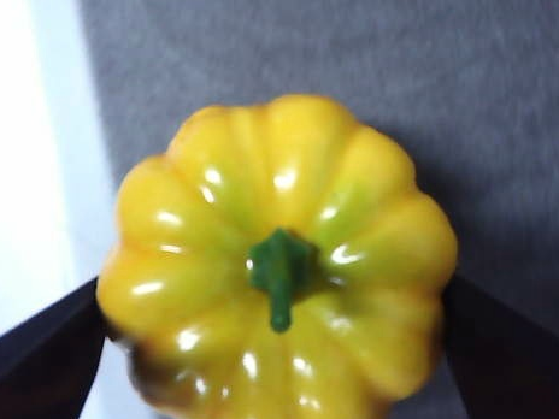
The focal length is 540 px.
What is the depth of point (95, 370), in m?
0.114
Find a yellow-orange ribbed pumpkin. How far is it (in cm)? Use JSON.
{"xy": [275, 273], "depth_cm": 9.9}
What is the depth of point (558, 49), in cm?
15.4
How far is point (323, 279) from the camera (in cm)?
10.8
